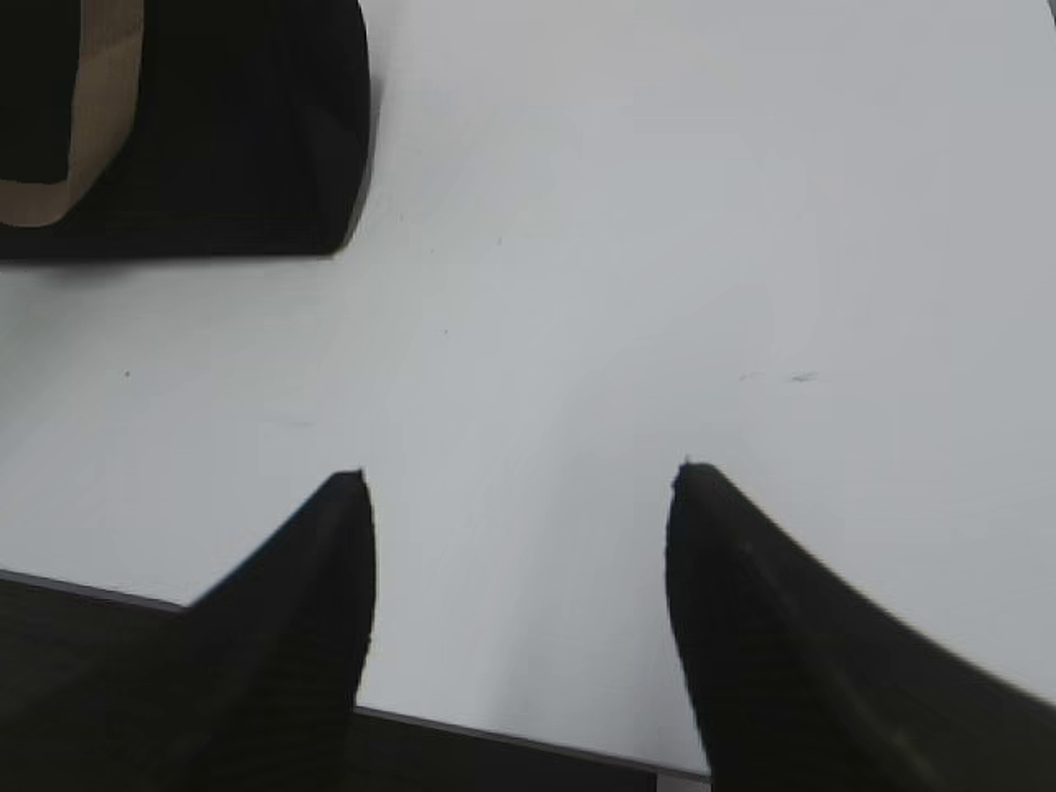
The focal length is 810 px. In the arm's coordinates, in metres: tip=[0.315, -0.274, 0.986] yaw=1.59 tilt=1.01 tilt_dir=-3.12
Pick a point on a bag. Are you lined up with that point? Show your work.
Bag: at (68, 50)
Spot straight below the gripper: (519, 756)
Gap right in the picture ≈ -0.192 m
Gap up in the picture ≈ 0.269 m
Picture right, in the arm's axes = (cos(yaw), sin(yaw)) = (cos(1.59), sin(1.59)) = (-0.019, 1.000)
Picture up, in the arm's axes = (-sin(yaw), cos(yaw)) = (-1.000, -0.019)
Move = gap right × picture right + gap up × picture up = -0.192 × (-0.019, 1.000) + 0.269 × (-1.000, -0.019) = (-0.265, -0.197) m
Goal = tip + move = (0.315, -0.274) + (-0.265, -0.197) = (0.050, -0.471) m
Length of the move = √((-0.265)² + (-0.197)²) = 0.330 m
Lined up (within 0.02 m)? 0.330 ≥ 0.02, so no
